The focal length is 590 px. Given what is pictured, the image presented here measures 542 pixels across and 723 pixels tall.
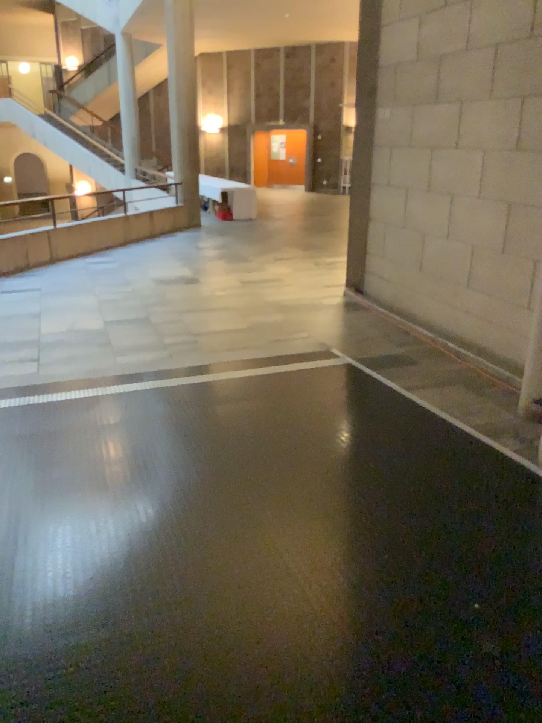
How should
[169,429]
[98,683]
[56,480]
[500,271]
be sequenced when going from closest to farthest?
[98,683] → [56,480] → [169,429] → [500,271]

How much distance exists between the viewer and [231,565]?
231 centimetres

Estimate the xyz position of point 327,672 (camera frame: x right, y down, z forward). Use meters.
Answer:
(0.17, 0.97, 1.80)

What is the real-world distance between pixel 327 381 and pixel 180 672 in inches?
109

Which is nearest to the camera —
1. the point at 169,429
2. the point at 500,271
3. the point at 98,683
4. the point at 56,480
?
the point at 98,683

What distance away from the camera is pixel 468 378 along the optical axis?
466 centimetres

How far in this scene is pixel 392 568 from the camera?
2.28 meters

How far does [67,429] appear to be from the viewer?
362cm

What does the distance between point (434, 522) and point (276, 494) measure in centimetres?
73

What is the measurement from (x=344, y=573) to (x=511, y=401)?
8.17ft

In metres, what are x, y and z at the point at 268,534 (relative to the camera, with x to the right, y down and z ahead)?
(-0.01, 0.76, 2.51)

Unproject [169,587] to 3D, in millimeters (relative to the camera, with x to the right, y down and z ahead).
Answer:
(-372, 864, 2191)

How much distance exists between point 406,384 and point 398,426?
3.03 feet

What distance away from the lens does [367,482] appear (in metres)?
2.91

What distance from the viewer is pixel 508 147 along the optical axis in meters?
4.64

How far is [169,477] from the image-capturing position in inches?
118

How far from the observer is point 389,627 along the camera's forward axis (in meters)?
1.98

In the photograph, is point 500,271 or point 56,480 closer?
point 56,480

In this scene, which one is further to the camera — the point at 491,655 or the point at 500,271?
the point at 500,271

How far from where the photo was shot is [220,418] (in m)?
3.73

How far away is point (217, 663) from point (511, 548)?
1.28 metres

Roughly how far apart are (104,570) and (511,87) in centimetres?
442

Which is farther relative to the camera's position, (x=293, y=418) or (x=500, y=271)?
(x=500, y=271)
